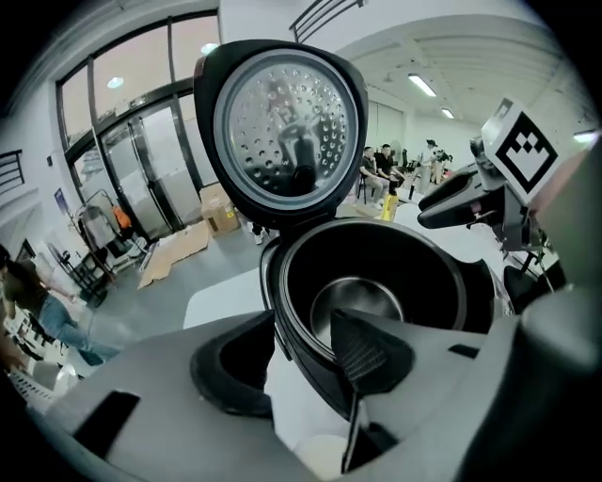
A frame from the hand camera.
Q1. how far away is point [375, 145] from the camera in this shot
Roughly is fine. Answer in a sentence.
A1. Point [375, 145] sits 355 centimetres from the camera.

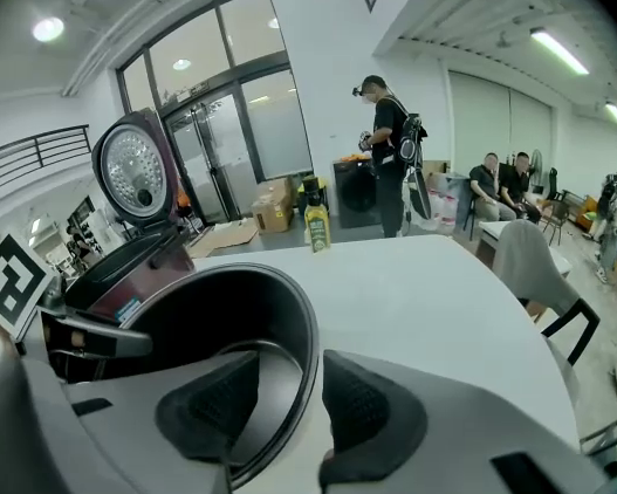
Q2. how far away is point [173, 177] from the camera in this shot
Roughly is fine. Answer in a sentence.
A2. Point [173, 177] sits 31 centimetres from the camera.

